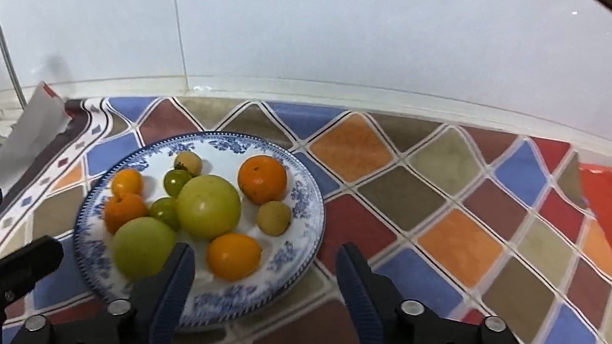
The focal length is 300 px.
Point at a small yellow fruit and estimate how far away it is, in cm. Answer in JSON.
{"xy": [273, 219], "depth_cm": 22.8}
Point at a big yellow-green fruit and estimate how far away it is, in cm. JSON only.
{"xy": [207, 204], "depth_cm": 21.2}
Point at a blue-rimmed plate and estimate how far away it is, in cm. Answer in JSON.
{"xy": [215, 301], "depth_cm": 18.4}
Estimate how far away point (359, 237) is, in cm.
23.4
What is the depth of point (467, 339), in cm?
6.1
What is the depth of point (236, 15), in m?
0.294
